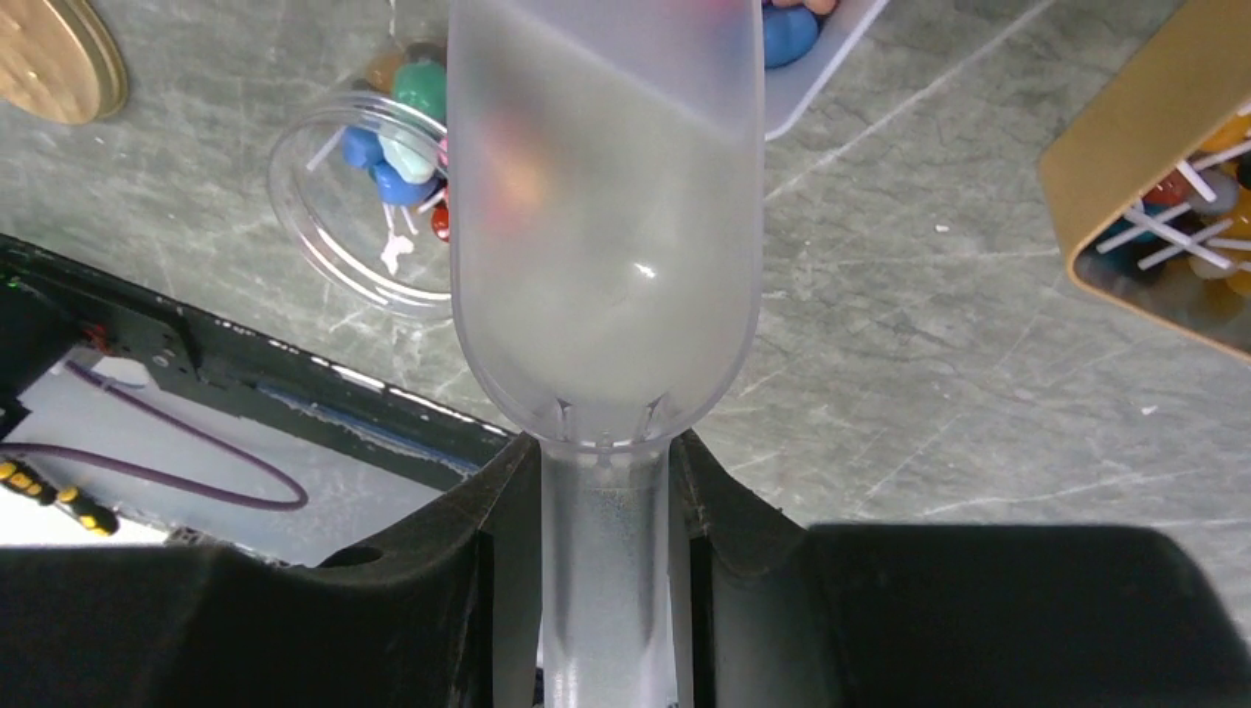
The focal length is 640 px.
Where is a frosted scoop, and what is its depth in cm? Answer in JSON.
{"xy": [605, 266], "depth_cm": 11.5}
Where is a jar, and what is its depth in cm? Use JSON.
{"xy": [295, 193], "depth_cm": 29.9}
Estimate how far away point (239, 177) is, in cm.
30.2
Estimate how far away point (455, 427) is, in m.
0.427
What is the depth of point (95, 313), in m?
0.413
